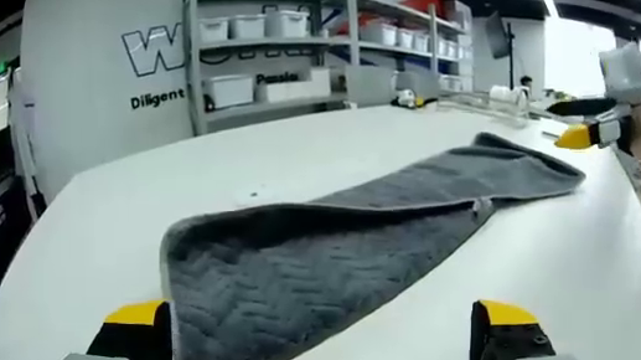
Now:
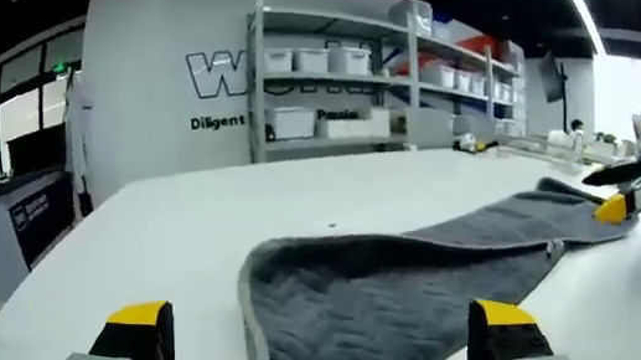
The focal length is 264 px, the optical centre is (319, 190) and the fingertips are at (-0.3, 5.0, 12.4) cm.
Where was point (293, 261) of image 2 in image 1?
[206, 237]
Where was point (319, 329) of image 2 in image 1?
[224, 300]
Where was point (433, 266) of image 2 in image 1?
[343, 230]
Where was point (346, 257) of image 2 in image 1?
[255, 228]
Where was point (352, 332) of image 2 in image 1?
[255, 300]
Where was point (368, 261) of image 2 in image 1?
[276, 230]
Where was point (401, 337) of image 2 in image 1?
[301, 303]
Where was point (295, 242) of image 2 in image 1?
[203, 220]
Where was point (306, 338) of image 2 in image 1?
[213, 309]
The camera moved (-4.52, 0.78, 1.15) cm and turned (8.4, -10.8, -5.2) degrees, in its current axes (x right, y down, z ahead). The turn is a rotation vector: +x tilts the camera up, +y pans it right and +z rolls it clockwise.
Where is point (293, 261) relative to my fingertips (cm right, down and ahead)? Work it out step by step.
Match in image 1: (206, 237)
Lens distortion: too large to triangulate
Depth by eye ≈ 22.0 cm
Right of the camera ≈ -2.2 cm
Down from the camera ≈ 6.1 cm
From the fingertips = (right, down, depth) - fingertips = (-2.2, 6.1, 22.0) - (-0.3, 5.0, 12.4) = (-1.9, 1.1, 9.6) cm
Would closing now pinch that exact spot? no
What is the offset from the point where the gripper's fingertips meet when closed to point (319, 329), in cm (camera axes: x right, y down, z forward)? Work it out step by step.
Match in image 1: (224, 300)
Lens distortion: too large to triangulate
Depth by eye ≈ 16.3 cm
Right of the camera ≈ 0.0 cm
Down from the camera ≈ 9.5 cm
From the fingertips = (right, down, depth) - fingertips = (0.0, 9.5, 16.3) - (-0.3, 5.0, 12.4) = (0.3, 4.5, 3.9) cm
Would closing now pinch that exact spot? no
